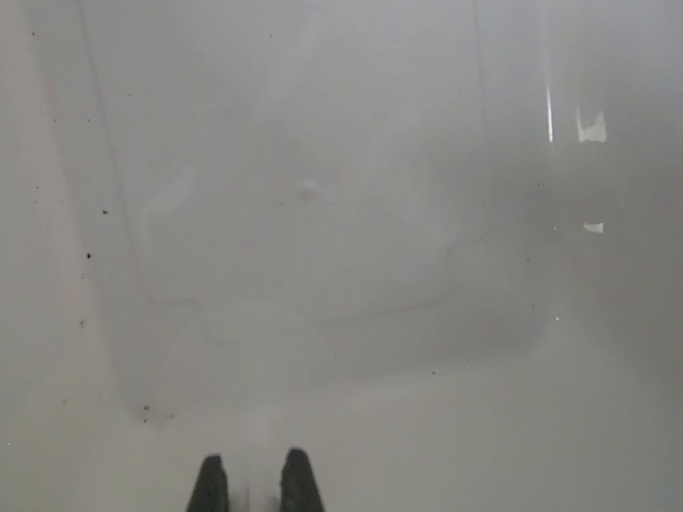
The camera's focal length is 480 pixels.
In terms of distance to the camera, which is greater: the point at [621, 8] or the point at [64, 182]? point at [621, 8]
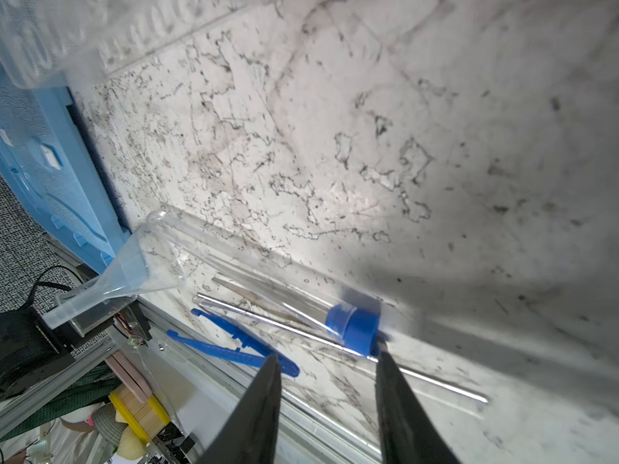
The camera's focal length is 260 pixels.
In terms of distance to the camera, which is greater: the point at [241, 294] or the point at [553, 277]? point at [241, 294]
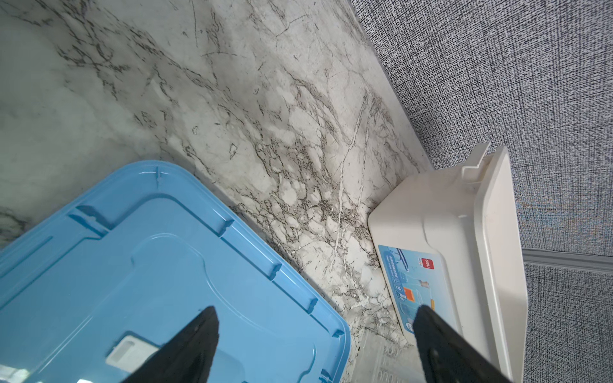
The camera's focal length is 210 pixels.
In terms of distance to the camera, which is greater: the point at [330, 49] or the point at [468, 302]? point at [330, 49]
